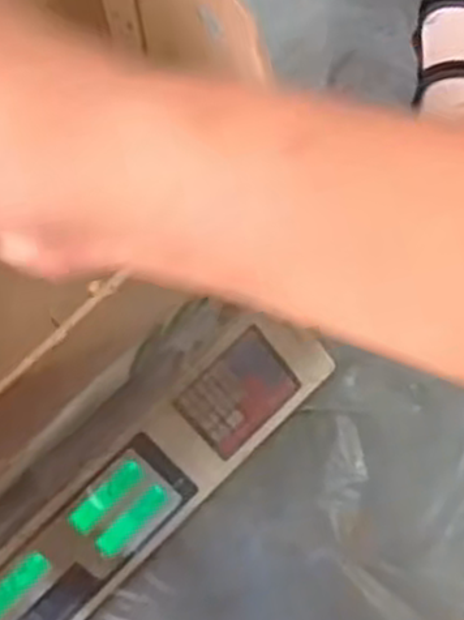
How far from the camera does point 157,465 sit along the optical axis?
69.7cm

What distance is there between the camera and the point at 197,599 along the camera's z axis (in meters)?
0.74

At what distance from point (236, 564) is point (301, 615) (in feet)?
0.19

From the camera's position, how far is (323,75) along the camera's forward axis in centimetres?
79.1

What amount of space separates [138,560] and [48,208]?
565 millimetres

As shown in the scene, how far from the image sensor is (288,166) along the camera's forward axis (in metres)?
0.19

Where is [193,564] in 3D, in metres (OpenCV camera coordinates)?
(-0.027, 0.181, 0.736)

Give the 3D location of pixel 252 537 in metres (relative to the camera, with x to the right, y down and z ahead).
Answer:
(0.016, 0.163, 0.736)

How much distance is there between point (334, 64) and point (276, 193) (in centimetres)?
62.8

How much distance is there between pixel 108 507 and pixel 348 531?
17.3 centimetres

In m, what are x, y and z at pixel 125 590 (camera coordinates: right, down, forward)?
(-0.074, 0.196, 0.729)

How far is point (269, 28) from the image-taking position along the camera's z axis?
80.3 cm

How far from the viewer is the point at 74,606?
2.348 ft

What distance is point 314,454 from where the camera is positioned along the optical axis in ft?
2.39

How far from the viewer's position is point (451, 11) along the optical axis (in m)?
0.70

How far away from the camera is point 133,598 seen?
730 mm
